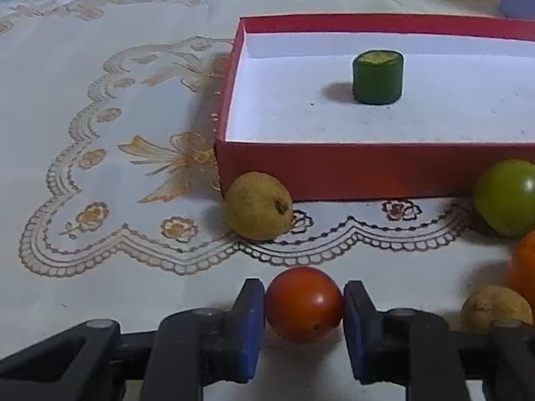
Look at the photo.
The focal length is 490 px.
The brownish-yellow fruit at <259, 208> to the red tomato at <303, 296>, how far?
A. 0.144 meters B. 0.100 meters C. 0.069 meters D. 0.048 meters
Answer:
C.
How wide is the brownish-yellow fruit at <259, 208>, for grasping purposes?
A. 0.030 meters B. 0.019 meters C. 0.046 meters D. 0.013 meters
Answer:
A.
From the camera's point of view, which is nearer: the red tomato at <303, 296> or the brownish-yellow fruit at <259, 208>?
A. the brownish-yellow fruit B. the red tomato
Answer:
B.
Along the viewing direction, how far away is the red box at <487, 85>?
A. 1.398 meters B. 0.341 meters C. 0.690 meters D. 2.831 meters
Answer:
B.
